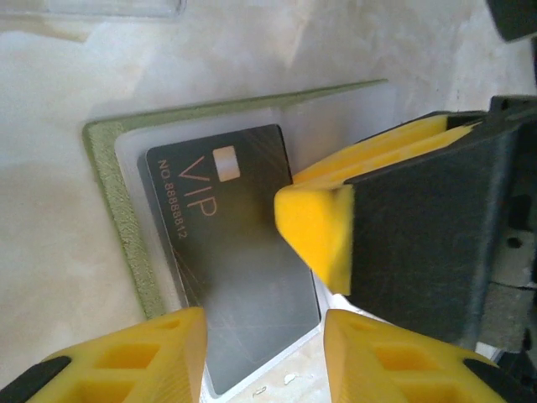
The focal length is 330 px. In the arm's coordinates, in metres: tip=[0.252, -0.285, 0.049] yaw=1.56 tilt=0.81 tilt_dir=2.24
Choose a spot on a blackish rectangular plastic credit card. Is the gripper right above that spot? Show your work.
Blackish rectangular plastic credit card: pixel (216, 184)
Where the gripper would land: (219, 304)
Offset right in the image: about -0.002 m
Offset up in the image: about 0.041 m
Image right, in the arm's axes = (cos(yaw), sin(yaw)) = (cos(1.56), sin(1.56)) = (0.011, 1.000)
Image up, in the arm's axes = (-sin(yaw), cos(yaw)) = (-1.000, 0.011)
Move = offset right * image right + offset up * image up = -0.002 * (0.011, 1.000) + 0.041 * (-1.000, 0.011) = (-0.041, -0.002) m
Goal = tip + move = (0.252, -0.285) + (-0.041, -0.002) = (0.211, -0.287) m
Length of the move = sqrt((-0.041)^2 + (-0.002)^2) = 0.041 m
Lined up (within 0.02 m)? 0.041 >= 0.02, so no
